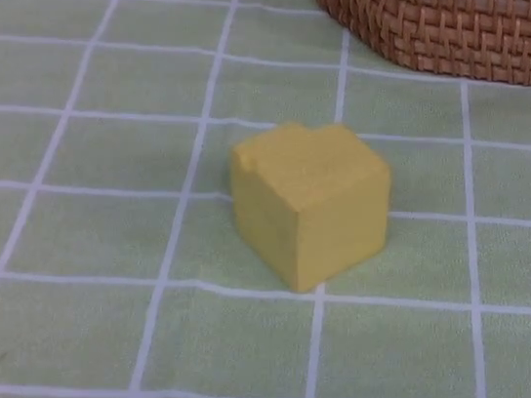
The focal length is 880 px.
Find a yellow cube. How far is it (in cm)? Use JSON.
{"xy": [309, 203], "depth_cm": 23.9}
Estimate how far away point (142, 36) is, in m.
0.34
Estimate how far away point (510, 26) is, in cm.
32.7
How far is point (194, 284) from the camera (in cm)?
26.2
